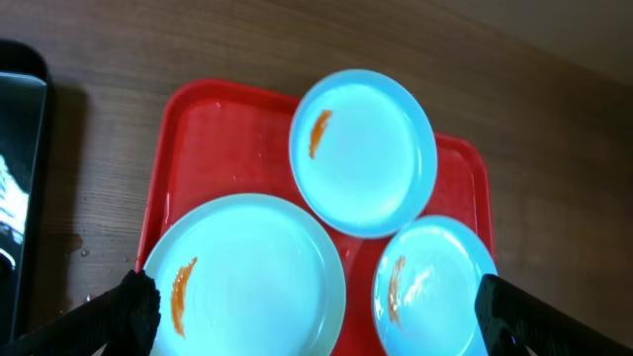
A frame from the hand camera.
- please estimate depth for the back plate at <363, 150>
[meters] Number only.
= 0.370
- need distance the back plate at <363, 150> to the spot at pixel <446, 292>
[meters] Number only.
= 0.196
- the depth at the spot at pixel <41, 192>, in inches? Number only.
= 10.0
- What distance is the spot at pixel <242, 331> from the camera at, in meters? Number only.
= 0.292
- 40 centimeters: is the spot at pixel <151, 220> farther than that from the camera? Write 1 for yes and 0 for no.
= 0
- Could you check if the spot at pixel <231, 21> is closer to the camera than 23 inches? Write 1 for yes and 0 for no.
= 1
